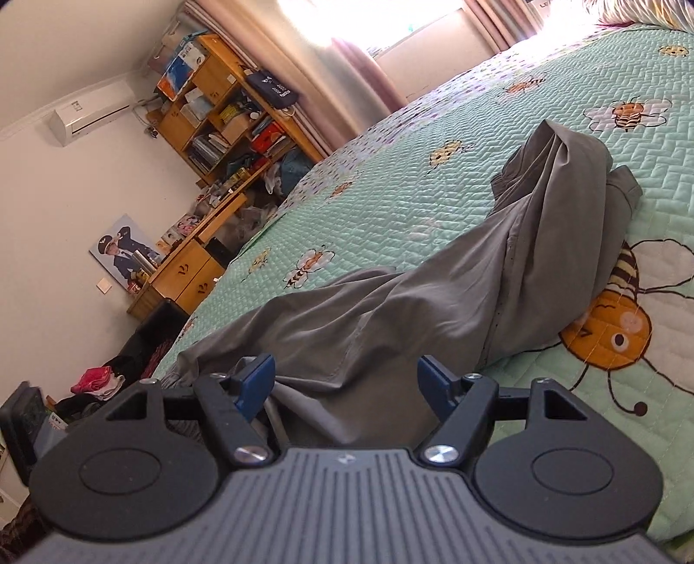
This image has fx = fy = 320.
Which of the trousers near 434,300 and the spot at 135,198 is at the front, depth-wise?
Going with the trousers near 434,300.
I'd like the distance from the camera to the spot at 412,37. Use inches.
Around 74 inches.
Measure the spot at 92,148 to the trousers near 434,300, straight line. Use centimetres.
roughly 280 centimetres
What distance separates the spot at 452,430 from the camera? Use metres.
The depth is 0.06 metres.
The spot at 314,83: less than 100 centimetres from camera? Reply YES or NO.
NO.
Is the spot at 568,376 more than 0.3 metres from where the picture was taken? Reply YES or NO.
NO.
